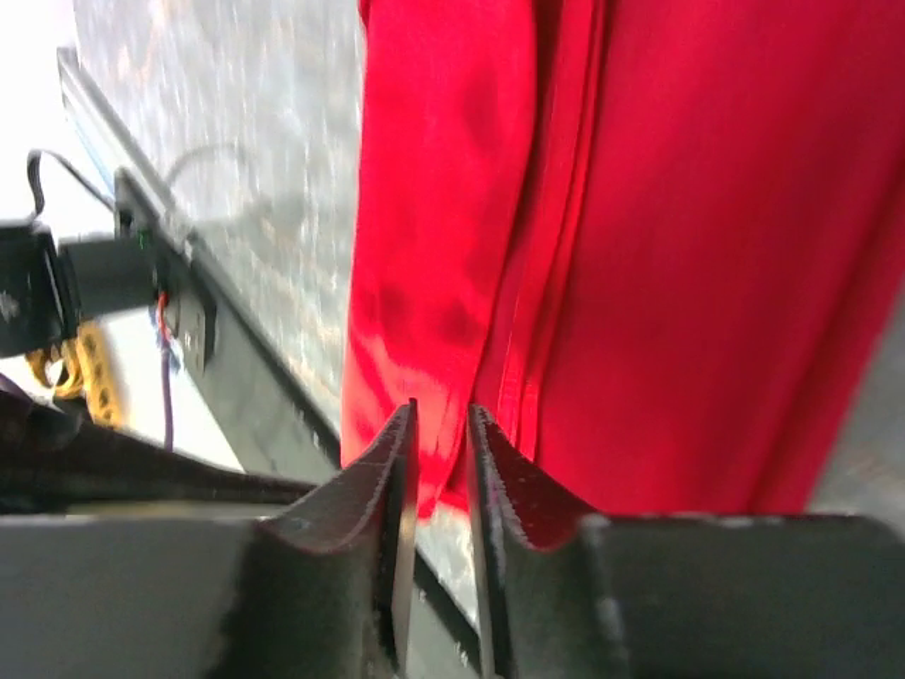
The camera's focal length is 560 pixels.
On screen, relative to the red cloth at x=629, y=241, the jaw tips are lower.
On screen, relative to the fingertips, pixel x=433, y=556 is lower.
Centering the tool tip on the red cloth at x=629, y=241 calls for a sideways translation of 46 millimetres to the right.
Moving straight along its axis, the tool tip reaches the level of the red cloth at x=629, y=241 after 25 millimetres.
